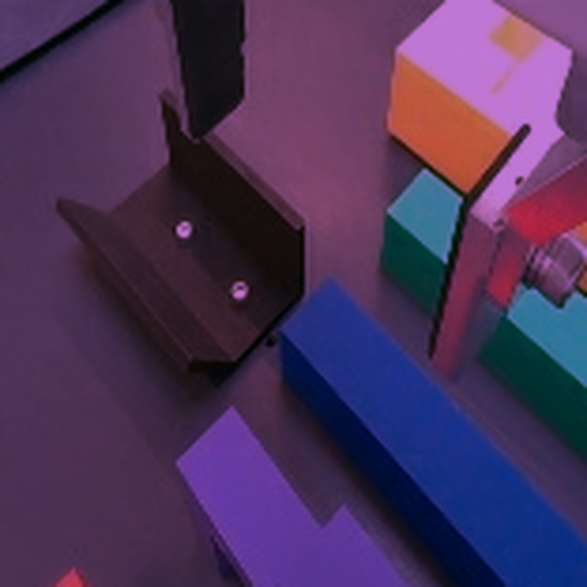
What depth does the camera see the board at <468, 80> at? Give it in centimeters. Approximately 36.2 cm
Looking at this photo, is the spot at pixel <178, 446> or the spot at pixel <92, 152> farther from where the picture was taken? The spot at pixel <92, 152>
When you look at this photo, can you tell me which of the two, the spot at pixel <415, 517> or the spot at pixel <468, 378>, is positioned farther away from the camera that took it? The spot at pixel <468, 378>
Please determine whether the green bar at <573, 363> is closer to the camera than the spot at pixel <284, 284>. Yes
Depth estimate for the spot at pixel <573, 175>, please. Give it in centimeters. Approximately 9.8 cm
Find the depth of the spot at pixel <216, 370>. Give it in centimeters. Approximately 33.0 cm
